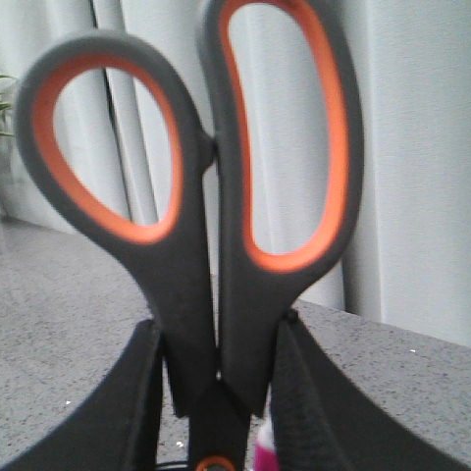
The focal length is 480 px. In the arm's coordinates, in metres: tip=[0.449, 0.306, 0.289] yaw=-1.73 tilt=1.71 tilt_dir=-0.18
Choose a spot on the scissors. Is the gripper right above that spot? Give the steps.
Scissors: at (226, 196)
Going straight down, the gripper lands at: (234, 433)
Error right in the picture ~ 0.006 m
Error up in the picture ~ -0.009 m (measured parallel to the ground, though from here the point appears above the landing spot)
Picture right, in the arm's axes = (cos(yaw), sin(yaw)) = (cos(-1.73), sin(-1.73)) = (-0.159, -0.987)
Picture up, in the arm's axes = (-sin(yaw), cos(yaw)) = (0.987, -0.159)
Move = error right * picture right + error up * picture up = 0.006 * (-0.159, -0.987) + (-0.009) * (0.987, -0.159) = (-0.010, -0.004) m
Goal = tip + move = (0.449, 0.306) + (-0.010, -0.004) = (0.439, 0.302) m
Length of the move = sqrt((-0.010)**2 + (-0.004)**2) = 0.011 m
Lined up (within 0.02 m)? 0.011 < 0.02, so yes
